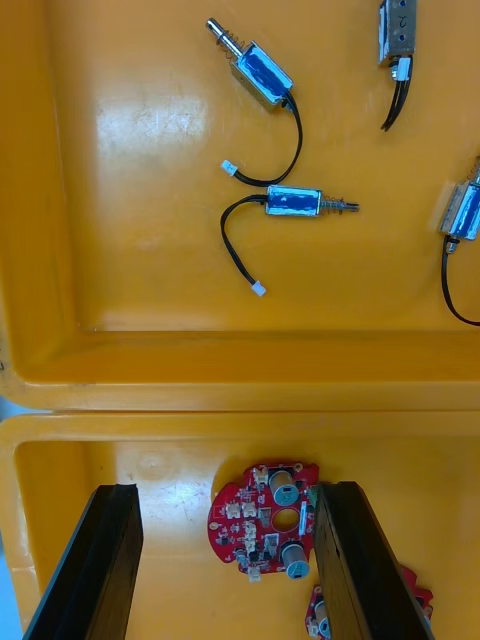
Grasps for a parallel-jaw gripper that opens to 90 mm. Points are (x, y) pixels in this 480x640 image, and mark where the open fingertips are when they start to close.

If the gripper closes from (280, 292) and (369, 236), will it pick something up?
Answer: No

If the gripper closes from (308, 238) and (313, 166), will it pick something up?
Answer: Yes

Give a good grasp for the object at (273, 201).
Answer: [[295, 235], [299, 168]]

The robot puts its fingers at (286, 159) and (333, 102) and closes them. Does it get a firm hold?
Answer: No

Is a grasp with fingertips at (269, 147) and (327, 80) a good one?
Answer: No

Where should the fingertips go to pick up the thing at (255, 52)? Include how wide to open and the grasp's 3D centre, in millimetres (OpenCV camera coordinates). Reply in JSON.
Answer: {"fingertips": [[228, 100], [278, 42]], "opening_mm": 38, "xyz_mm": [12, -126, 206]}

